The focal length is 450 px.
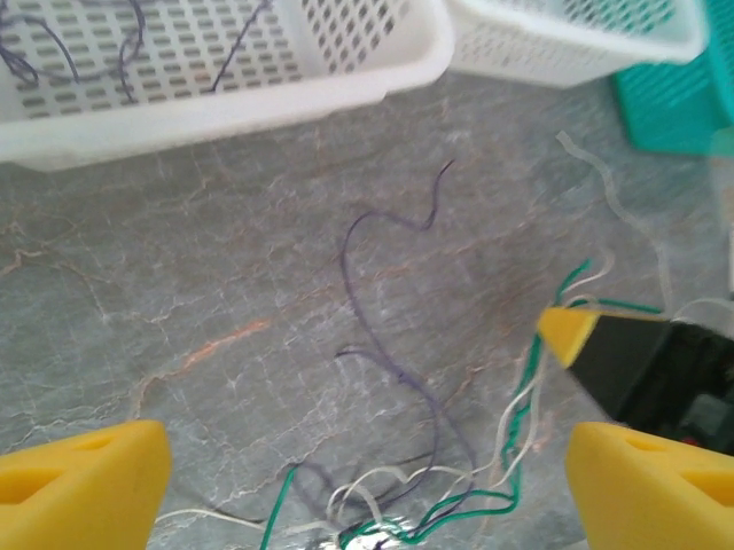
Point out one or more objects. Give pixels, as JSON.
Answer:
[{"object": "cables", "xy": [345, 262]}]

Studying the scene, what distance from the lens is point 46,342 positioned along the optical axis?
23.3 cm

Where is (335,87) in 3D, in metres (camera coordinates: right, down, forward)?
(-0.012, -0.088, 0.210)

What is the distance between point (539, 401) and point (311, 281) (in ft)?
0.67

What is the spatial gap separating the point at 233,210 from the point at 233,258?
0.104ft

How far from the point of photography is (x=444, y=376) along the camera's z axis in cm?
32.4

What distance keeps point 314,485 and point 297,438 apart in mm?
30

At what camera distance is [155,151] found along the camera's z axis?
275 millimetres

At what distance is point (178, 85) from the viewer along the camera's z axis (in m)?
0.28

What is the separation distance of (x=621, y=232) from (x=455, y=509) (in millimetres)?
304

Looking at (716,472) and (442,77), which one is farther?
(442,77)

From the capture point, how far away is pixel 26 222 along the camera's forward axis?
0.789 ft

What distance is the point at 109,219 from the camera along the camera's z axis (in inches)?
10.12

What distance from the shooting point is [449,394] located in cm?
32.3

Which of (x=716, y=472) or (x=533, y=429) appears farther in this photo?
(x=533, y=429)

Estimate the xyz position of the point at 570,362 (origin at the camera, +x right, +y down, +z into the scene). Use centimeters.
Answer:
(11.5, 4.8, 24.7)

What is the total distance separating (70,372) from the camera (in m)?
0.23
